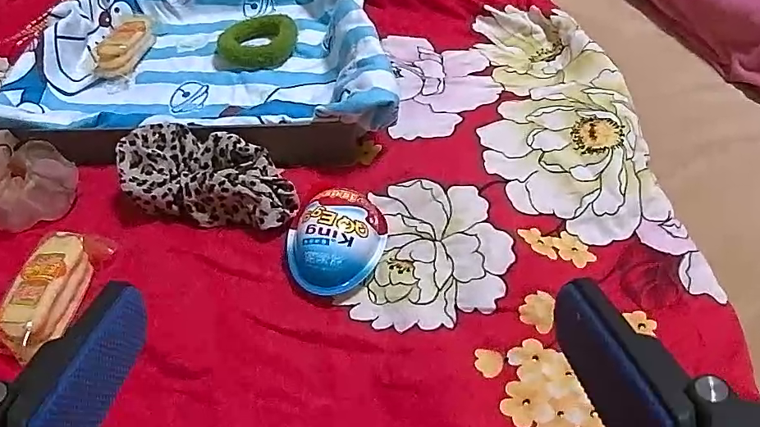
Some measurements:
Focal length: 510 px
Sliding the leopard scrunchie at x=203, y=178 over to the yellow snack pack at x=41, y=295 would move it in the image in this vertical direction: down.
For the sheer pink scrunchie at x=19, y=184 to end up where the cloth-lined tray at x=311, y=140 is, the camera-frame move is 20.6 centimetres right, 3.1 centimetres up and 4.5 centimetres forward.
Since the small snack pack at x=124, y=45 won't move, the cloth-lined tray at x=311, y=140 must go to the left in the image to meet it.
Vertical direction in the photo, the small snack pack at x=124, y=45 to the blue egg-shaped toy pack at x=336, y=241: down.
